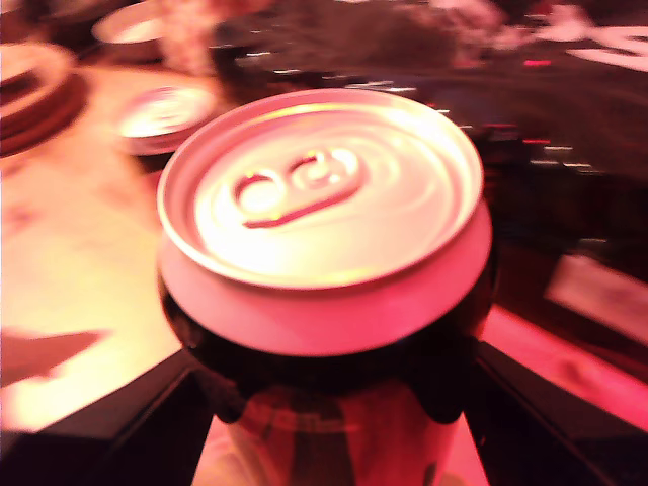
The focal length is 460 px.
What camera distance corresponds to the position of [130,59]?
564mm

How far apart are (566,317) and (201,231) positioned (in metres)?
0.242

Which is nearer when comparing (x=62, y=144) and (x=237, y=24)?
(x=237, y=24)

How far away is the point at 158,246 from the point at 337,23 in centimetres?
21.4

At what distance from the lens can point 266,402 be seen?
0.076 metres

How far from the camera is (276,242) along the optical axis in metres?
0.075

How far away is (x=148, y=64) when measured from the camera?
22.27 inches

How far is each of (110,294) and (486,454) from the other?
0.985 feet

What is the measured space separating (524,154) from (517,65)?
3.11 inches

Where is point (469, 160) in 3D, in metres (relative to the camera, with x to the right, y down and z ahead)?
(0.025, -0.016, 0.084)

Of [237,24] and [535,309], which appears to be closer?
[535,309]

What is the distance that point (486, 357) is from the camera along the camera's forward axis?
0.360 feet

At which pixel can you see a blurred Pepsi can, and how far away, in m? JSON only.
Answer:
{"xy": [322, 203], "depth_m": 0.080}

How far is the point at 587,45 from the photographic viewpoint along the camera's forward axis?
0.283m

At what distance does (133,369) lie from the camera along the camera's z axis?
0.294 metres

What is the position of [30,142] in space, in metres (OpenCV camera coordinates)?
(-0.307, -0.106, 0.471)

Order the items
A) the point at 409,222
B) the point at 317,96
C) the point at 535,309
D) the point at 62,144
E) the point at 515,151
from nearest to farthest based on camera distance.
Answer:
the point at 409,222 < the point at 317,96 < the point at 515,151 < the point at 535,309 < the point at 62,144

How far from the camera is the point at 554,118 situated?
0.234 metres
